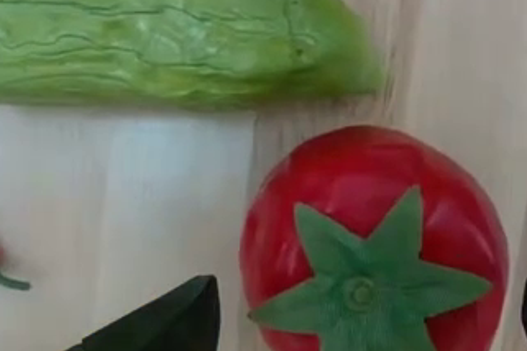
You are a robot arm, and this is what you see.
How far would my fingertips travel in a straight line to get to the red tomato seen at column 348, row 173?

I'd put it at 28 mm.

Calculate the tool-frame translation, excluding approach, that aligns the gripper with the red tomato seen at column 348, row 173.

It's 5 mm left and 24 mm up in the gripper's frame.

